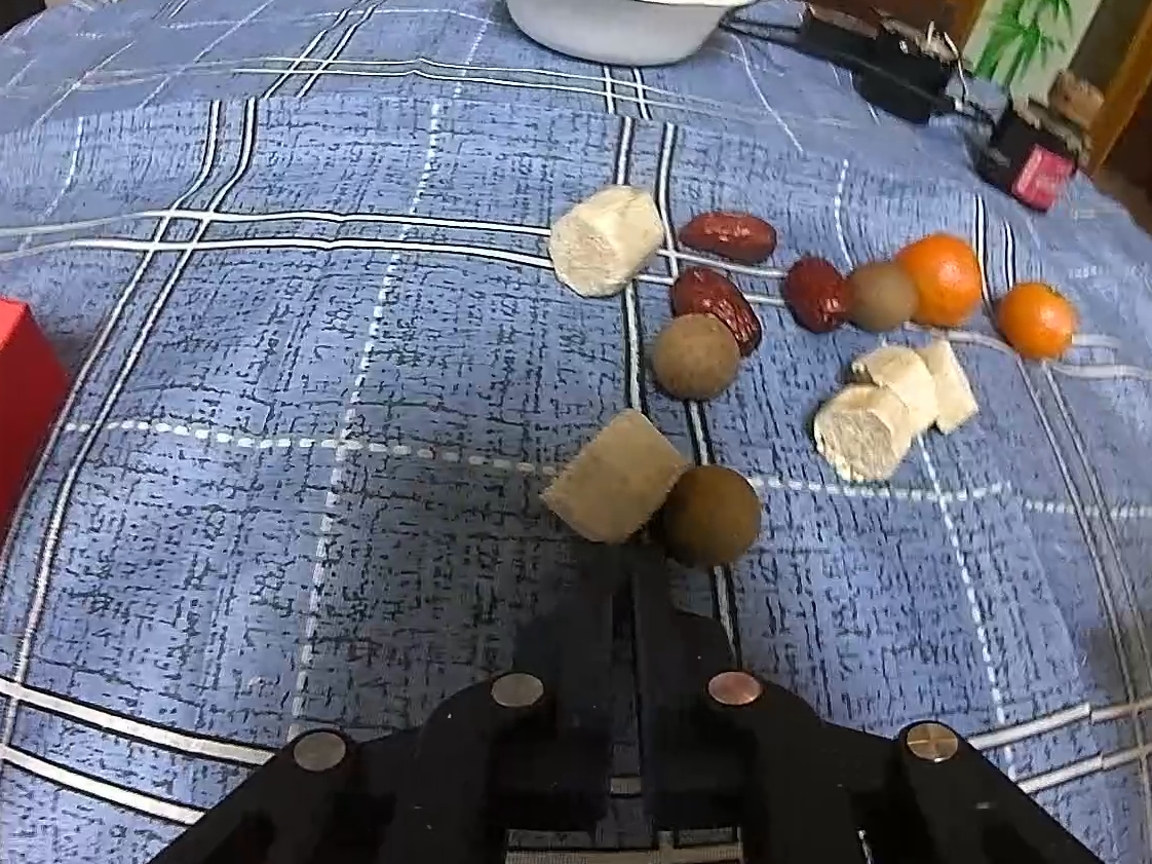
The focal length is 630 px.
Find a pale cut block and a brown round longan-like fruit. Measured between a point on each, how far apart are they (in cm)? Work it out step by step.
Pale cut block: pixel (607, 240), depth: about 16.6 cm
Brown round longan-like fruit: pixel (709, 516), depth: about 12.1 cm
Difference in the image plane: about 6.8 cm
Depth difference = 16.6 - 12.1 = 4.5 cm
Distance = sqrt(difference in the image plane^2 + depth difference^2) = sqrt(6.8^2 + 4.5^2) = 8.2 cm
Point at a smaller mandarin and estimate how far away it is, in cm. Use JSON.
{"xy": [1036, 321], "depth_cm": 19.8}
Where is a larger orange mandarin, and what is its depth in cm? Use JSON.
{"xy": [944, 279], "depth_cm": 18.7}
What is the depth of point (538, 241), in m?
0.19
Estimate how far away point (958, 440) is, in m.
0.17
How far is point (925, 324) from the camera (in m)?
0.20
